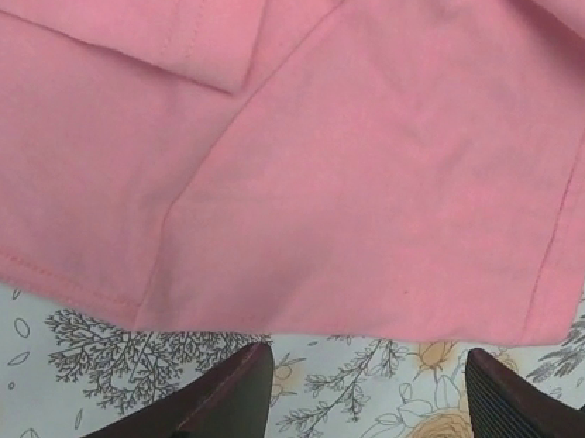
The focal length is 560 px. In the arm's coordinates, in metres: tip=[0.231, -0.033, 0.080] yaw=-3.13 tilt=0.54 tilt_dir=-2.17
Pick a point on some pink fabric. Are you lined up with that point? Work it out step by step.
Pink fabric: pixel (372, 141)
Where the gripper would land: (306, 265)
Error right in the image ≈ 0.027 m
Error up in the image ≈ 0.045 m
Image right, in the arm's axes = (cos(yaw), sin(yaw)) = (cos(-3.13), sin(-3.13)) = (-1.000, -0.012)
Image up, in the arm's axes = (-sin(yaw), cos(yaw)) = (0.012, -1.000)
Move = error right × image right + error up × image up = 0.027 × (-1.000, -0.012) + 0.045 × (0.012, -1.000) = (-0.026, -0.045) m
Goal = tip + move = (0.231, -0.033) + (-0.026, -0.045) = (0.205, -0.078) m
Length of the move = √((-0.026)² + (-0.045)²) = 0.052 m
Lined up (within 0.02 m)? 0.052 ≥ 0.02, so no
